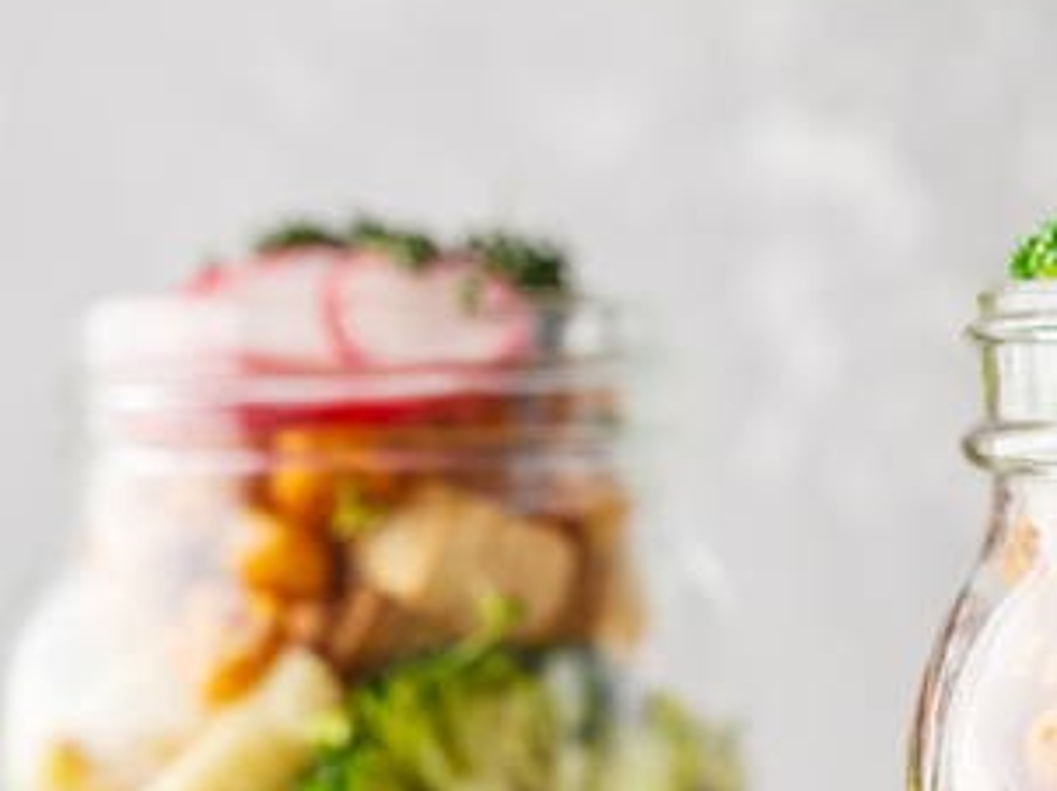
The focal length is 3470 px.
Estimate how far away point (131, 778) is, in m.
0.421
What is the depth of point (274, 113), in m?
0.548
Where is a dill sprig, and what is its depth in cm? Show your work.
Pixel: (428, 250)
Endpoints: (267, 232), (568, 267)
Span in the image = sqrt((568 - 267)^2 + (267 - 232)^2) = 303 px
Real span ≈ 3.8 cm
Depth = focal length * real span / span in the image = 3470 * 3.8 / 303 = 43.5 cm
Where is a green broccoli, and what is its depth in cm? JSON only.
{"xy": [484, 778], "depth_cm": 41.6}
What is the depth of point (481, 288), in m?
0.424
